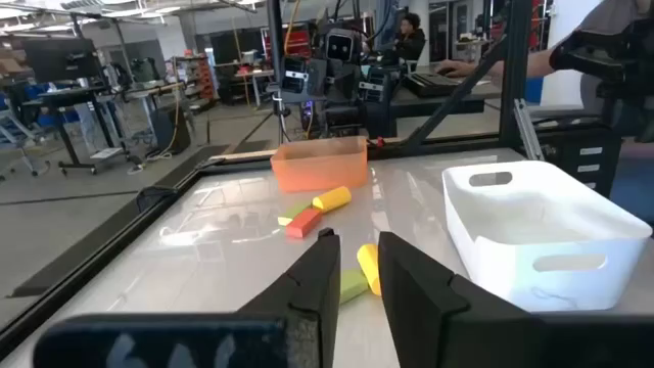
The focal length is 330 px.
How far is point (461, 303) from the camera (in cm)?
6.1
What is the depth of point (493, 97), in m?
0.770
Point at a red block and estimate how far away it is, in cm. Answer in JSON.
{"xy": [305, 221], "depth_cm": 44.2}
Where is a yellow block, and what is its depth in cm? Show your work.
Position in the image: (334, 198)
Opposite edges: (315, 207), (349, 192)
Size in the image = √((349 - 315)² + (207 - 192)²) = 37 px
Actual size ≈ 5.8 cm
Distance = focal length · actual size / size in the image = 330 · 5.8 / 37 = 51.7 cm
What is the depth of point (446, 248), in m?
0.365
